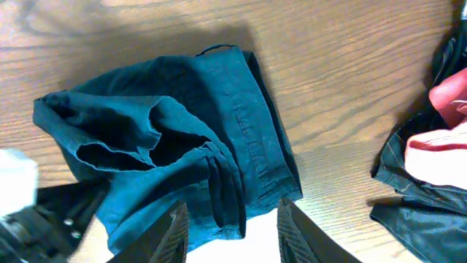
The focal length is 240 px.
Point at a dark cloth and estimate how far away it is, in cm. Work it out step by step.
Pixel: (172, 130)
Edges: (136, 64), (202, 244)
Apparent size = √((202 - 136)² + (244 - 64)²) = 192 px
True size ≈ 22.2 cm
Distance from the camera = focal length · true size / apparent size = 240 · 22.2 / 192 = 27.8 cm
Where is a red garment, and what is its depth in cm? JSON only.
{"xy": [436, 147], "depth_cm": 26.1}
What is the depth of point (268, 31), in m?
0.298
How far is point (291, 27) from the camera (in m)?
0.295
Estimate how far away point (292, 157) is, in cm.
31.9
